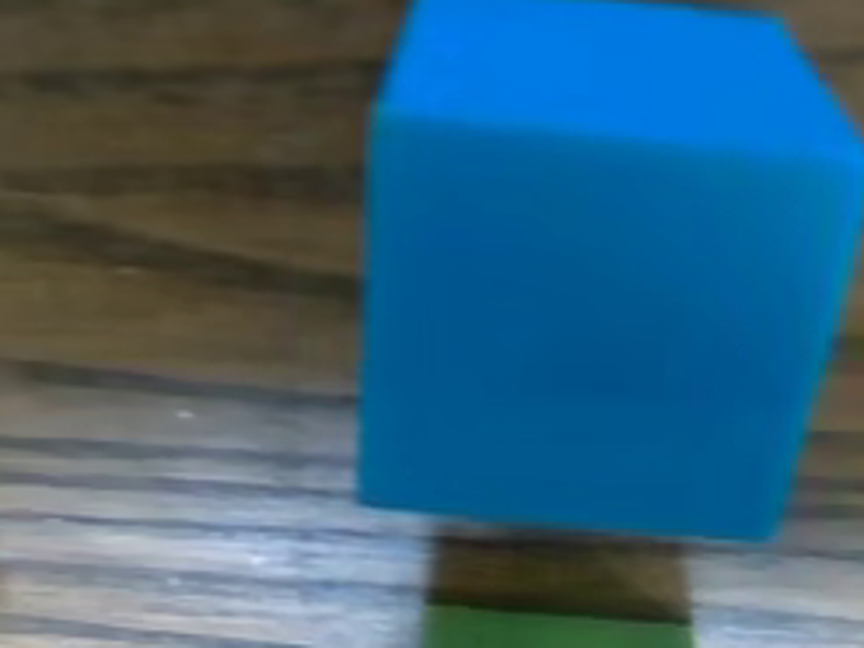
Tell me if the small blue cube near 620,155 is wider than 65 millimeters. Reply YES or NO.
NO

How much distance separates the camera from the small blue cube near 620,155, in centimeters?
6.0 centimeters

